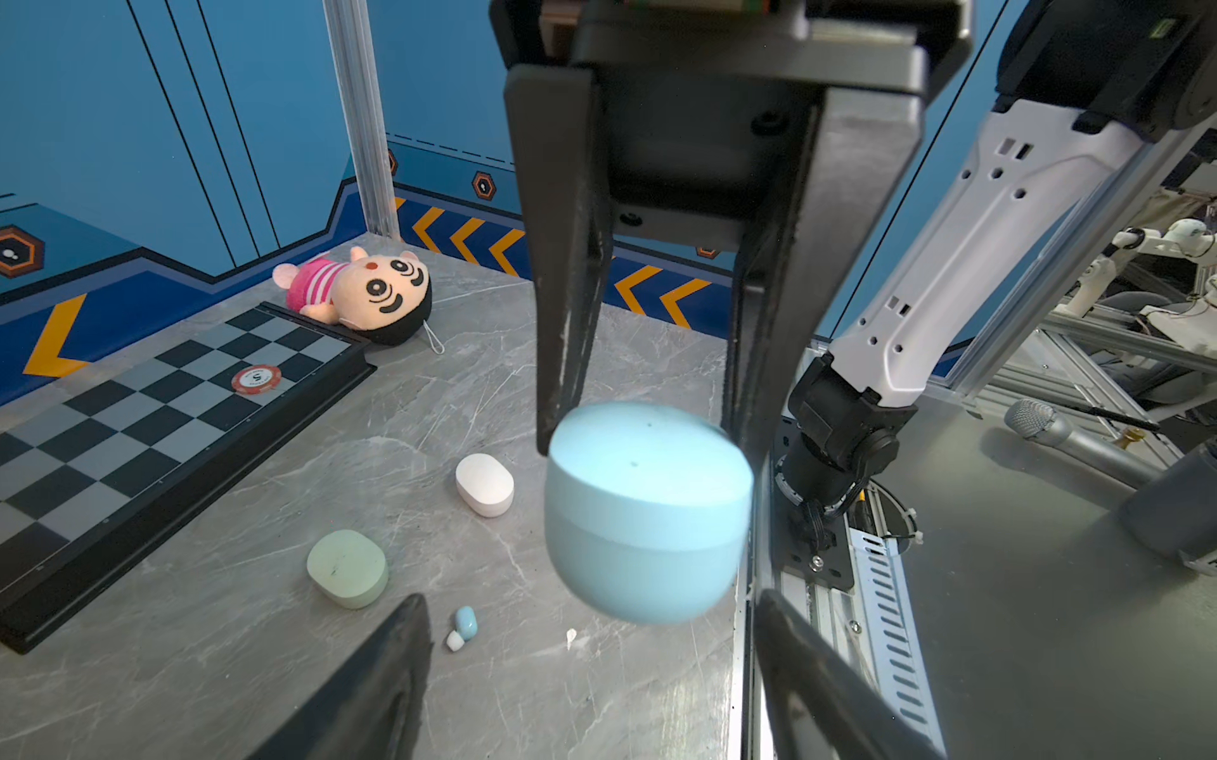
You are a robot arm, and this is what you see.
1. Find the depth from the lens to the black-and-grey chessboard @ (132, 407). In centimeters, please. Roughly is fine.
38 centimeters
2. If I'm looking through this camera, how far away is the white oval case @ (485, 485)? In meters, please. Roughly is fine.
0.38 meters
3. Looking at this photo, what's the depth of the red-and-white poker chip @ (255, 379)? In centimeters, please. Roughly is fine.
42 centimeters
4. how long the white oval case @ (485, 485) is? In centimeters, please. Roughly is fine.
6 centimeters
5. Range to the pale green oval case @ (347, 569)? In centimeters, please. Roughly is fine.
31 centimeters
